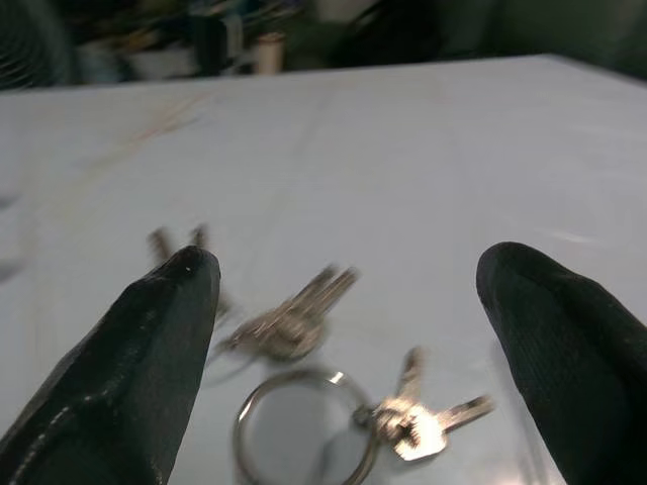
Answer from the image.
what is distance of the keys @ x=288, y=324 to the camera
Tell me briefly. Along the camera's viewing axis, the keys @ x=288, y=324 is 16.6cm out.
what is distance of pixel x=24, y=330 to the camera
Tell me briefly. Along the camera's viewing axis, pixel x=24, y=330 is 15.5cm out.
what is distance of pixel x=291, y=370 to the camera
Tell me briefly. Along the camera's viewing axis, pixel x=291, y=370 is 14.9cm out.
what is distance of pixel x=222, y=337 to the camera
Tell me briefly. Along the camera's viewing axis, pixel x=222, y=337 is 15.8cm out.
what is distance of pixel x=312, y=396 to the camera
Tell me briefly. Along the camera's viewing axis, pixel x=312, y=396 is 14.2cm out.
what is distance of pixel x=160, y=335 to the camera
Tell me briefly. Along the camera's viewing axis, pixel x=160, y=335 is 6.6cm out.
